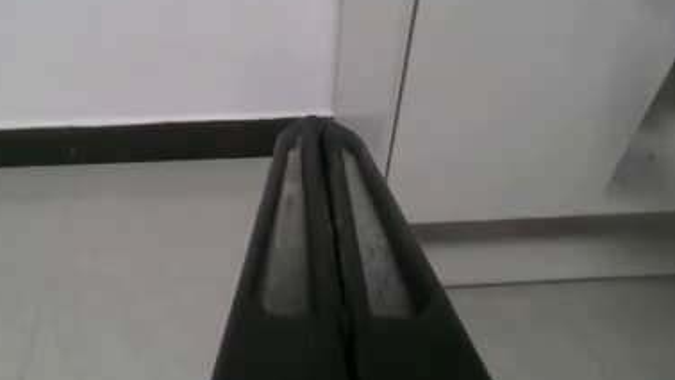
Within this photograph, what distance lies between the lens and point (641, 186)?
0.61 meters

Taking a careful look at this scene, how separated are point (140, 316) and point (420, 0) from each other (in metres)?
0.43

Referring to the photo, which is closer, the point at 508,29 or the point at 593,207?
the point at 508,29

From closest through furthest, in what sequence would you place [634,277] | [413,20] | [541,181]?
[413,20] → [541,181] → [634,277]

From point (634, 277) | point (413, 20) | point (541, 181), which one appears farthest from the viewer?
point (634, 277)

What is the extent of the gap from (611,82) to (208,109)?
0.44 m

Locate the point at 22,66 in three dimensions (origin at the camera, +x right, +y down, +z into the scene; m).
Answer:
(-0.360, -0.140, 0.617)

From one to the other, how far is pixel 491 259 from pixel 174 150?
403mm

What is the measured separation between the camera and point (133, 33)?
0.61m

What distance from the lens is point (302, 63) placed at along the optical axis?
67.8 cm

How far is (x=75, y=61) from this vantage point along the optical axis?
625mm

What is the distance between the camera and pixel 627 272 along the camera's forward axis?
2.323ft

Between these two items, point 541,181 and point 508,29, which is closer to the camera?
point 508,29

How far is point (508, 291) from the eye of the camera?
26.49 inches

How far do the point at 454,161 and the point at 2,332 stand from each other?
18.95 inches

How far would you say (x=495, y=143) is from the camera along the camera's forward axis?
502mm

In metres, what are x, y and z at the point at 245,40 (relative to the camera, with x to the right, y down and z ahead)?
(-0.106, -0.170, 0.643)

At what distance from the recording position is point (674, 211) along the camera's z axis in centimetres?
60.7

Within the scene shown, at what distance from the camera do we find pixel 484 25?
0.41 meters

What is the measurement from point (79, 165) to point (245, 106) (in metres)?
0.23

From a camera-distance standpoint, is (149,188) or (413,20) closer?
(413,20)

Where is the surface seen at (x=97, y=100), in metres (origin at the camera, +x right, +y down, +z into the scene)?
(-0.290, -0.107, 0.665)

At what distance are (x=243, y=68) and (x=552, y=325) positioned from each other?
443mm
